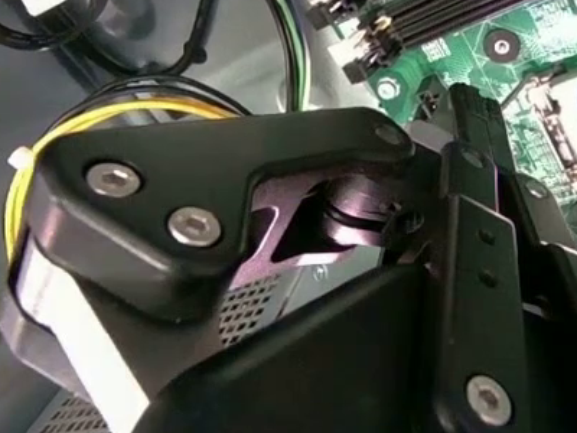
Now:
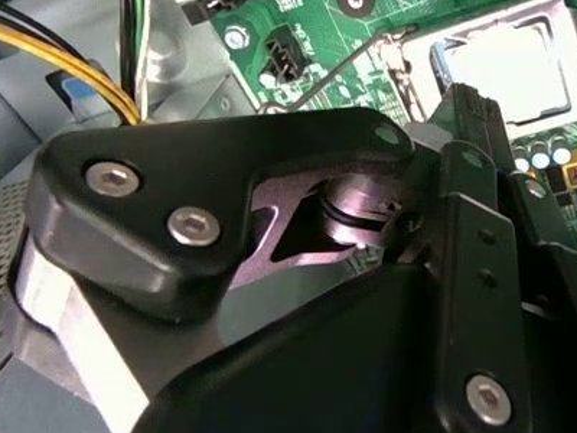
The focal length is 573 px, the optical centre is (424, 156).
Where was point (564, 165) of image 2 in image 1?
out of view
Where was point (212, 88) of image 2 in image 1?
hidden
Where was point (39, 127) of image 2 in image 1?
hidden
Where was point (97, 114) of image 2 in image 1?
hidden
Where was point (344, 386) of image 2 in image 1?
on the gripper
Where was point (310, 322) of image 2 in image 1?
on the gripper
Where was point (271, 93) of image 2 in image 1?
hidden
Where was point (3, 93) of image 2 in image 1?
hidden
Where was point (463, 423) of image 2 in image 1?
on the gripper
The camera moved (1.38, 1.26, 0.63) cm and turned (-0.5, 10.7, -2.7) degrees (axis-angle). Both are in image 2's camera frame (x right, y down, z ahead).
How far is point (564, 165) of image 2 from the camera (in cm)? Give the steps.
In image 1: out of view, so can't triangulate
Depth ≈ 20.1 cm
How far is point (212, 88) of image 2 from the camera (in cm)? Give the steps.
In image 1: hidden, so can't triangulate
Depth ≈ 20.2 cm
